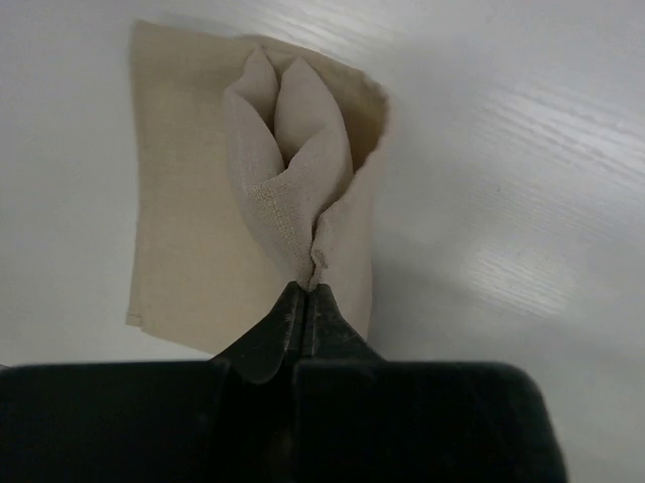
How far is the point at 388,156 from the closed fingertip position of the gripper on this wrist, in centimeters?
13.6

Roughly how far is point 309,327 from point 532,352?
0.26 m

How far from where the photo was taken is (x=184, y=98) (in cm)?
25.6

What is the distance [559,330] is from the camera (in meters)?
0.28

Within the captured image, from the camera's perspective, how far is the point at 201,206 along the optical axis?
0.28 metres

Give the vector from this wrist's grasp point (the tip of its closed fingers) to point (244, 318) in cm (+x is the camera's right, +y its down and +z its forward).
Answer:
(-5.9, 4.1, 16.8)

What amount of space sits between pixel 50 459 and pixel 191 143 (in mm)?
262

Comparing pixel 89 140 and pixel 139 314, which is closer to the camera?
pixel 89 140

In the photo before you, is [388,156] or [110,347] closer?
[388,156]

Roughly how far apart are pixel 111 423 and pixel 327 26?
0.24 m

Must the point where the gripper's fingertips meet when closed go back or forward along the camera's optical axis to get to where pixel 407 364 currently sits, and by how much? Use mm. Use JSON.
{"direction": "back", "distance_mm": 115}

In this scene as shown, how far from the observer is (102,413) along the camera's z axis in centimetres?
3.2

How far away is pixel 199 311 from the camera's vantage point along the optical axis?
0.32m

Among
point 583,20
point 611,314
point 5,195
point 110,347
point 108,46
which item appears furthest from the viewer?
point 110,347

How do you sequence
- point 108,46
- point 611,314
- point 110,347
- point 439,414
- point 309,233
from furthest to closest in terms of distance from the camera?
point 110,347 > point 611,314 > point 108,46 > point 309,233 > point 439,414

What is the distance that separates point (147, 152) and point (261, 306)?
14.0 cm

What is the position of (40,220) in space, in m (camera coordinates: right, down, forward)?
(-0.226, -0.021, 0.309)

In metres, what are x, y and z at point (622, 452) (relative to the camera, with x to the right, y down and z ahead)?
(0.243, 0.168, 0.320)

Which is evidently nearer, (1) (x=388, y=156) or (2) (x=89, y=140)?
(1) (x=388, y=156)

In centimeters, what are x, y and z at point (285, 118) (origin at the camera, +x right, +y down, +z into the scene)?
(-2.3, -7.4, 22.6)

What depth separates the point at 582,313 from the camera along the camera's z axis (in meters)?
0.28

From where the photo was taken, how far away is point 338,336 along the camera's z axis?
0.09m

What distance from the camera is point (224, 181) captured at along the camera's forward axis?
27.2cm

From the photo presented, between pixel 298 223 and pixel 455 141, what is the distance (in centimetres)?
13.4

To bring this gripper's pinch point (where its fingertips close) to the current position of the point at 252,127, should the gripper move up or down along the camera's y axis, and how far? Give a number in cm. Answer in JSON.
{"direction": "up", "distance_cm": 8.2}

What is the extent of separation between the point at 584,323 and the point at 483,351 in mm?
72

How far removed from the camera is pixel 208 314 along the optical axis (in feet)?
1.06
